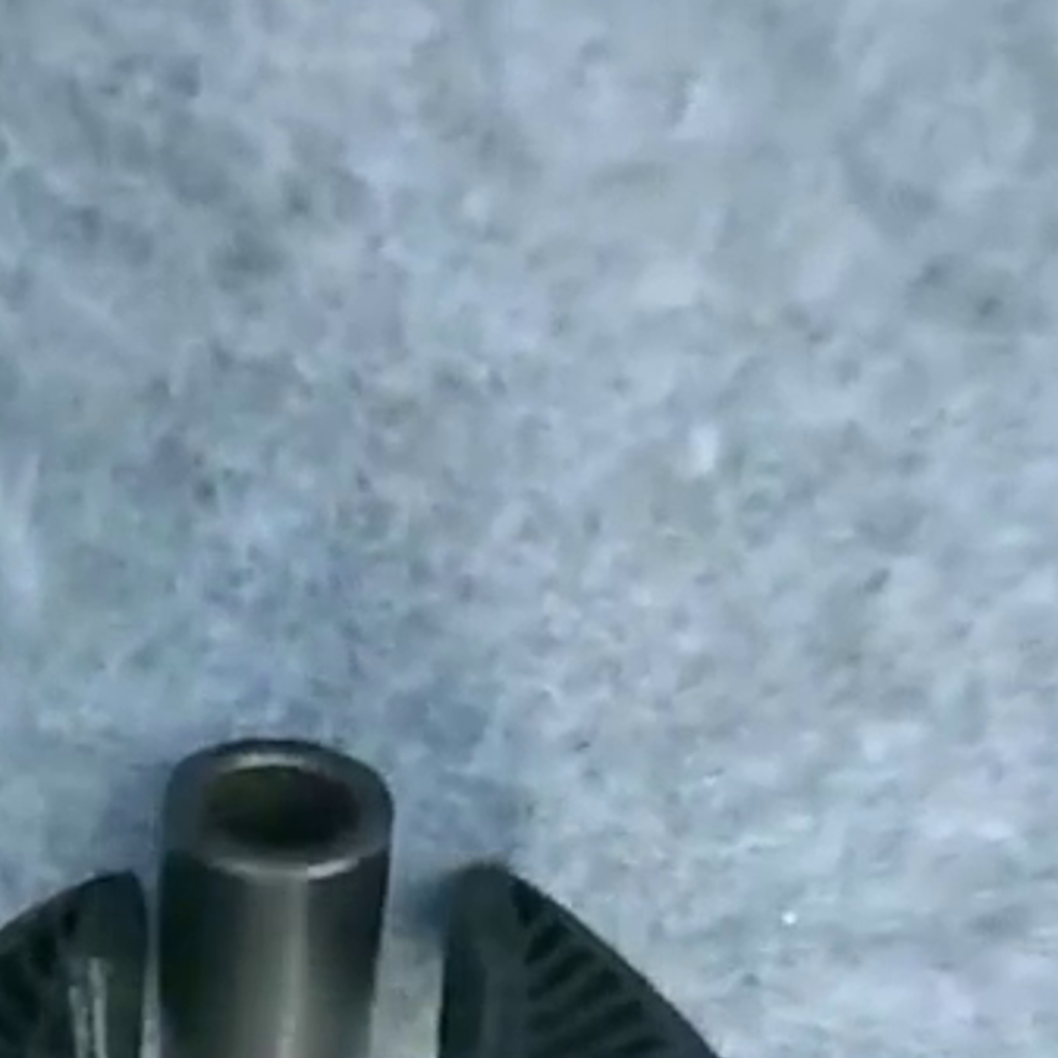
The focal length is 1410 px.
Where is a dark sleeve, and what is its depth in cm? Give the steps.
Location: (271, 955)
Opposite edges: (158, 958), (374, 972)
Size in pixels = √((374 − 158)² + (972 − 958)²) = 216 px
True size ≈ 1.7 cm
Distance = focal length × true size / size in pixels = 1410 × 1.7 / 216 = 11.1 cm
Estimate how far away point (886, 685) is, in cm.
10.9
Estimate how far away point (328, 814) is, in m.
0.111
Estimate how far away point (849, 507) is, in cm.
10.2
